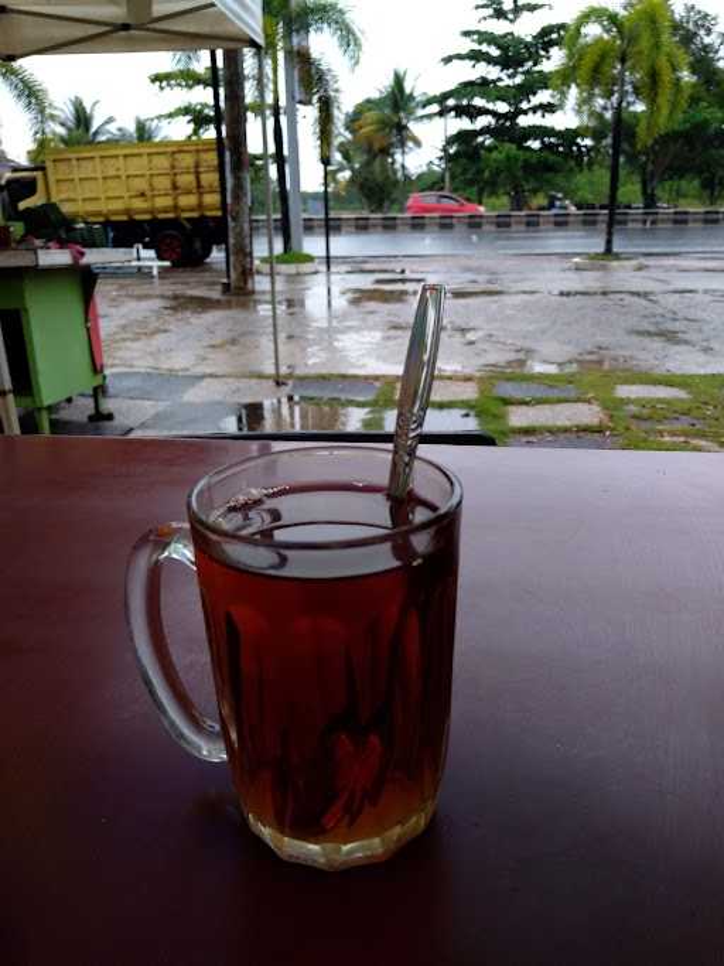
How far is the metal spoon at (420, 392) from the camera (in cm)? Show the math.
Edge pixels: (434, 284), (395, 500)
True size across the view ≈ 10.3 cm
Size in pixels = √((434 - 395)² + (500 - 284)²) = 219 px
Focal length ≈ 800 px
Depth = focal length × true size / size in pixels = 800 × 10.3 / 219 = 37.6 cm
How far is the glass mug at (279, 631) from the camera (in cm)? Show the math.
Edge pixels: (293, 447), (293, 862)
True size across the view ≈ 18.3 cm
Size in pixels = 862 - 447 = 415 px
Depth = focal length × true size / size in pixels = 800 × 18.3 / 415 = 35.3 cm
